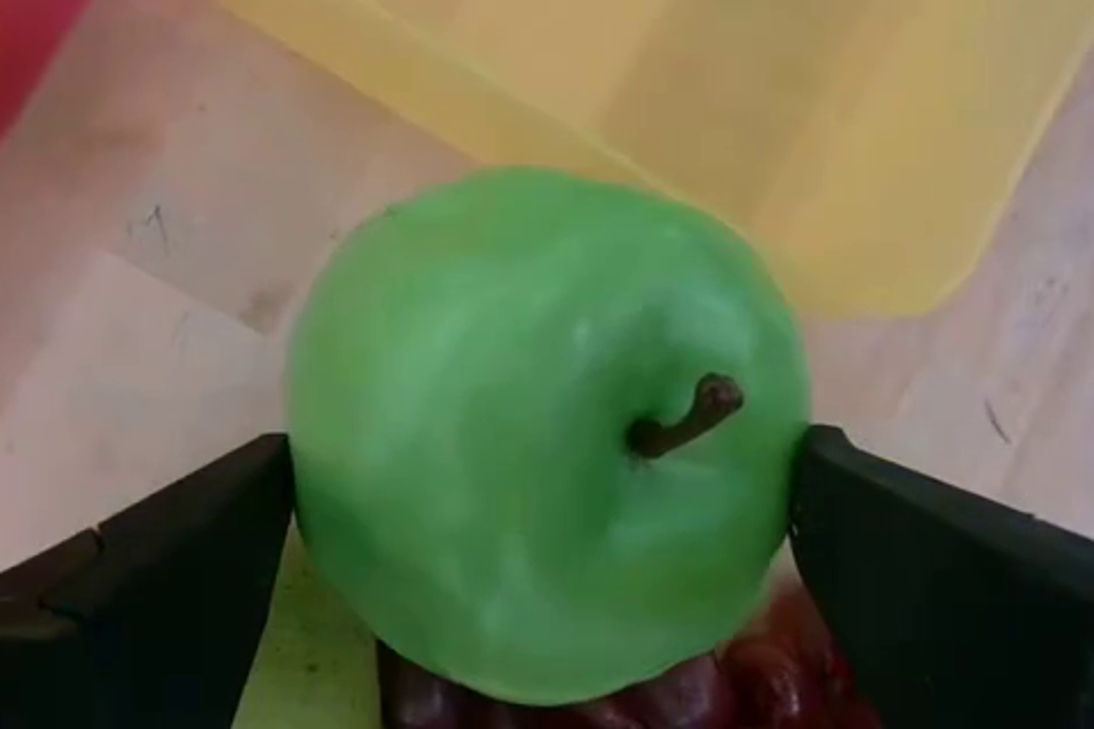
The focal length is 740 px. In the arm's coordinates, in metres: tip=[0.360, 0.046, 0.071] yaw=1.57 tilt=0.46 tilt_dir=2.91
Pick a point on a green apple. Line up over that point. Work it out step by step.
Green apple: pixel (526, 435)
Going straight down, the gripper lands at: (533, 458)
Error right in the picture ≈ -0.007 m
Error up in the picture ≈ 0.004 m
Picture right, in the arm's axes = (cos(yaw), sin(yaw)) = (cos(1.57), sin(1.57)) = (0.001, 1.000)
Picture up, in the arm's axes = (-sin(yaw), cos(yaw)) = (-1.000, 0.001)
Move = error right × picture right + error up × picture up = -0.007 × (0.001, 1.000) + 0.004 × (-1.000, 0.001) = (-0.004, -0.007) m
Goal = tip + move = (0.360, 0.046) + (-0.004, -0.007) = (0.356, 0.039) m
Length of the move = √((-0.004)² + (-0.007)²) = 0.008 m
Lined up before moving (within 0.02 m)? 0.008 < 0.02, so yes
